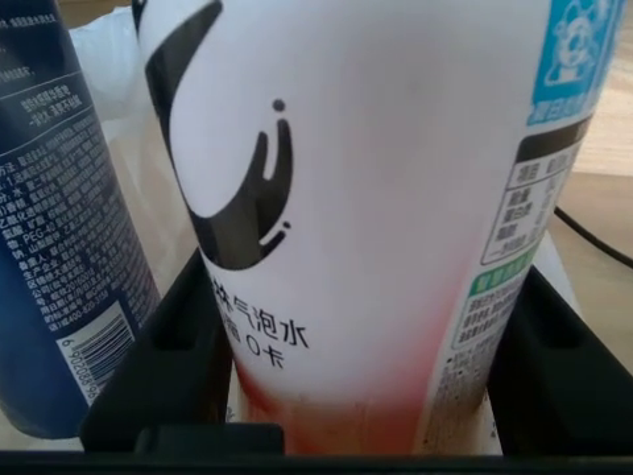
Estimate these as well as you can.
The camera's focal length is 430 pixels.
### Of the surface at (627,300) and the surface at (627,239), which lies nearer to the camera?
The surface at (627,300)

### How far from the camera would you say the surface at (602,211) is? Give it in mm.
Roughly 313 mm

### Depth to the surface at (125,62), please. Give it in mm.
Roughly 181 mm

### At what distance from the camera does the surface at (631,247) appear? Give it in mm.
Roughly 269 mm

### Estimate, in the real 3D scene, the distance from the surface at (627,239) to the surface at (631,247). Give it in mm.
Roughly 12 mm

